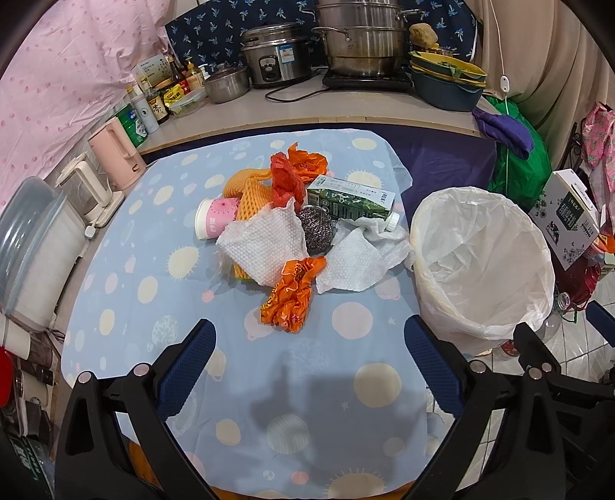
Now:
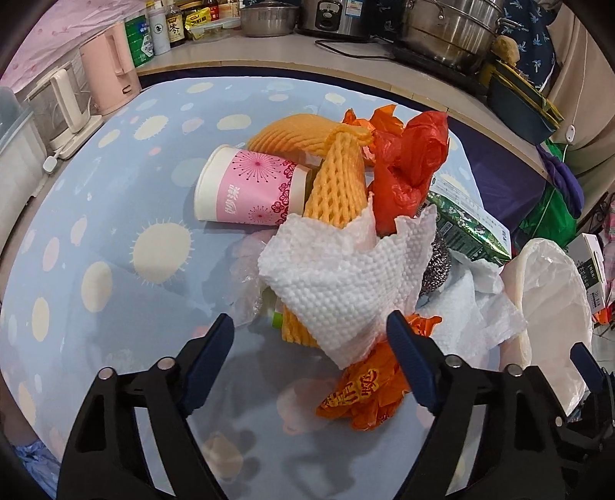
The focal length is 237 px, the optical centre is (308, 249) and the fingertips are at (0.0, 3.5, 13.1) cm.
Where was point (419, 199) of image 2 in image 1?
[289, 196]
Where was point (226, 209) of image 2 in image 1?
[210, 230]
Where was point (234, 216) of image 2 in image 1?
[215, 232]
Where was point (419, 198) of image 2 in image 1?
[289, 196]
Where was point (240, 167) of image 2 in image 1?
[214, 208]
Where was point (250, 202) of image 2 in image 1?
[221, 224]
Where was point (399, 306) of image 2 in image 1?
[298, 254]
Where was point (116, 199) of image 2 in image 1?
[152, 242]
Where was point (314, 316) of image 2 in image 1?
[238, 256]
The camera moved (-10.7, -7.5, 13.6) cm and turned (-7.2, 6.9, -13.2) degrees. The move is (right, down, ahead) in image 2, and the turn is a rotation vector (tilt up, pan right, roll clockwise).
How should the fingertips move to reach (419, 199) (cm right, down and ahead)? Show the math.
Match in image 1: (289, 196)
Lens distortion: too large to triangulate
Depth ~ 13.7 cm
Right of the camera ~ 7.1 cm
Down from the camera ~ -3.2 cm
Offset = (right, down, depth) - fingertips = (7.1, -3.2, 13.7) - (0.0, 3.5, 13.1) = (7.1, -6.7, 0.6) cm
Between the fingers? no
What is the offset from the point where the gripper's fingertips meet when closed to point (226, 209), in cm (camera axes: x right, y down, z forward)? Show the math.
Match in image 1: (210, 230)
Lens distortion: too large to triangulate
Depth ~ 17.1 cm
Right of the camera ~ -6.2 cm
Down from the camera ~ -3.1 cm
Offset = (right, down, depth) - fingertips = (-6.2, -3.1, 17.1) - (0.0, 3.5, 13.1) = (-6.2, -6.6, 4.0) cm
Between the fingers? no
